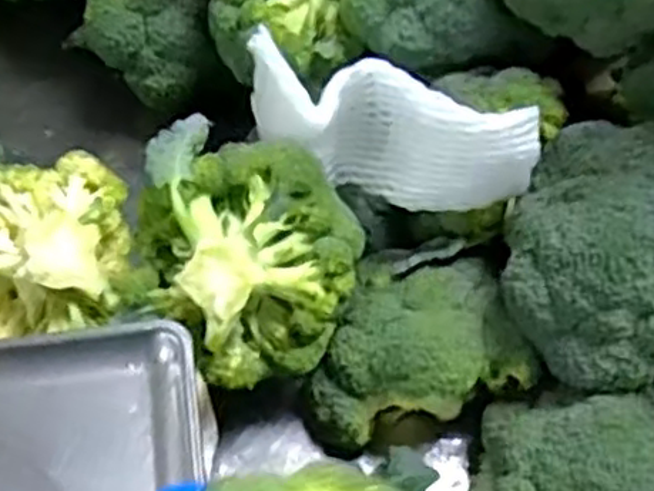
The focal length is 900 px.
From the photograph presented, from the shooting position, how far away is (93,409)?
447 mm

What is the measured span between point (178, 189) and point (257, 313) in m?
0.08

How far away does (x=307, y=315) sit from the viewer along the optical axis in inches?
19.59

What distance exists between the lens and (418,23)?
21.23 inches

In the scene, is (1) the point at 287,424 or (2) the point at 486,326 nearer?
(2) the point at 486,326

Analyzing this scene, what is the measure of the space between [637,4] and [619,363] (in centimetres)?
18.7

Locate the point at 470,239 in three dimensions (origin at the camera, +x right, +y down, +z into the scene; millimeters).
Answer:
(82, -3, 516)

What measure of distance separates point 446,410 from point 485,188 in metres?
0.14

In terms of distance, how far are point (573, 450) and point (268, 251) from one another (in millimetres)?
190

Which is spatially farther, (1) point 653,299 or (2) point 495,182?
(2) point 495,182

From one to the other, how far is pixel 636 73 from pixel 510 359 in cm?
18.4

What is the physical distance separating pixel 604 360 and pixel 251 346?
190 mm

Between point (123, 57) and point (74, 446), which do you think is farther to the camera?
point (123, 57)

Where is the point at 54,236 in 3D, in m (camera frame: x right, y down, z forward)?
(-0.154, -0.005, 0.507)

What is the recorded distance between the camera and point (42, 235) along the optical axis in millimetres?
507

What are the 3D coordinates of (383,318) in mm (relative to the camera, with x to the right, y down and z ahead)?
(32, 41, 503)

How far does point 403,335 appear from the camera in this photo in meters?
0.49

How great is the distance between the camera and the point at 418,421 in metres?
0.56

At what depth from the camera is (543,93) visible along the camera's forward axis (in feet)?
1.69

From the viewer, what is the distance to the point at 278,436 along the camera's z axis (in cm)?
55.5

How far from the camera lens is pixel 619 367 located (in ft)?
1.49

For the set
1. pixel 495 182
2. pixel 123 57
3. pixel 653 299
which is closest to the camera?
pixel 653 299

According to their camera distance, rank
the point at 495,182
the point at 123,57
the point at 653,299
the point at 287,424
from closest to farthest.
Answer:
1. the point at 653,299
2. the point at 495,182
3. the point at 287,424
4. the point at 123,57
